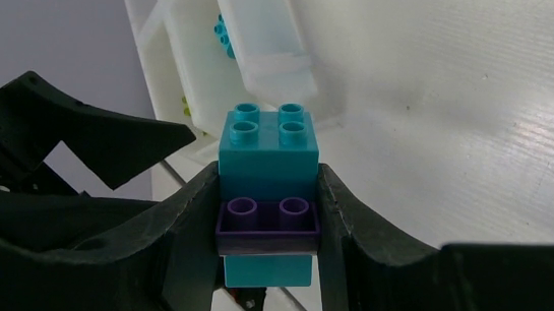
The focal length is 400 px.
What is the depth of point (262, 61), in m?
0.340
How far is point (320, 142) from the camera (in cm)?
39.0
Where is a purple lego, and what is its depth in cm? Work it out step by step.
Location: (252, 228)
Edge pixels: (267, 201), (267, 253)
Span in pixels = 253 - 201 = 52 px
Physical span ~ 1.6 cm
Depth = focal length * physical span / span in pixels = 400 * 1.6 / 52 = 12.3 cm
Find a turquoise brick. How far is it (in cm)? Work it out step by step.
Location: (282, 270)
Edge pixels: (225, 271), (311, 271)
Span in pixels = 311 - 225 = 86 px
Physical span ~ 3.0 cm
Depth = focal length * physical span / span in pixels = 400 * 3.0 / 86 = 14.0 cm
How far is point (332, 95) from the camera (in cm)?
36.5
